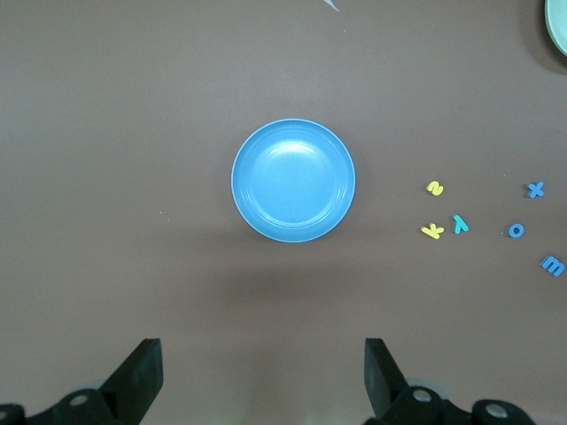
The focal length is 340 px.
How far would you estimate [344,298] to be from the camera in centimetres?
60.8

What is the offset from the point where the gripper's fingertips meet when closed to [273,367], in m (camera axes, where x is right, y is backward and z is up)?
(-0.014, -0.468, -0.216)

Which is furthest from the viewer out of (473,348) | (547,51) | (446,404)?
(473,348)

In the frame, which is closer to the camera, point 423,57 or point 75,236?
point 423,57

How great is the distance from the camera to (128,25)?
0.527 metres

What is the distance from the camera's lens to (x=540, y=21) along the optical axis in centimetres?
52.8

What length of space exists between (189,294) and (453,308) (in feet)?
1.549

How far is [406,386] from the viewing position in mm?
114

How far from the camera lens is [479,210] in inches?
22.84

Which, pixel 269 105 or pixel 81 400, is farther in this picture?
pixel 269 105

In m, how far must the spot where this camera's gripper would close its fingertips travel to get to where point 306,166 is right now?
0.421

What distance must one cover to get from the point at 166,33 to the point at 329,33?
0.253 m

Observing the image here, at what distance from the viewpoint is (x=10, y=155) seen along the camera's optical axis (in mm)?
562

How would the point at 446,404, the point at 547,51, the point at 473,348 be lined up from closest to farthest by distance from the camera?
the point at 446,404 → the point at 547,51 → the point at 473,348

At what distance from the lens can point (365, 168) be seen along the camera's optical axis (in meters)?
0.567

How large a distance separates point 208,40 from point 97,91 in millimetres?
197

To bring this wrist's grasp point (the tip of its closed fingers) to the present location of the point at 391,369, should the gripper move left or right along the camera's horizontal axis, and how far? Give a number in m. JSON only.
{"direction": "right", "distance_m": 0.047}

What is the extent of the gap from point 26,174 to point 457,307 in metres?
0.779

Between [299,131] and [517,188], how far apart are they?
1.247ft

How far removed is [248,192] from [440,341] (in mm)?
440

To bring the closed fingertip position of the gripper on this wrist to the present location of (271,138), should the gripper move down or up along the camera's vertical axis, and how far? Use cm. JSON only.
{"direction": "up", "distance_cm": 18.6}

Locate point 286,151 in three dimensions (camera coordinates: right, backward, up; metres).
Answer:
(0.001, -0.553, 0.104)

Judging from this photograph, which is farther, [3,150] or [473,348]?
[473,348]

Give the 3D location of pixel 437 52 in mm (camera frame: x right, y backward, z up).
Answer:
(237, -535, 257)

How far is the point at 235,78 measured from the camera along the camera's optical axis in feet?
1.776

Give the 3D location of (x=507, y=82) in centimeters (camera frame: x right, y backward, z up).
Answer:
(35.3, -54.3, 21.4)

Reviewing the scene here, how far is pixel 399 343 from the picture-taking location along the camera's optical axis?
24.55 inches
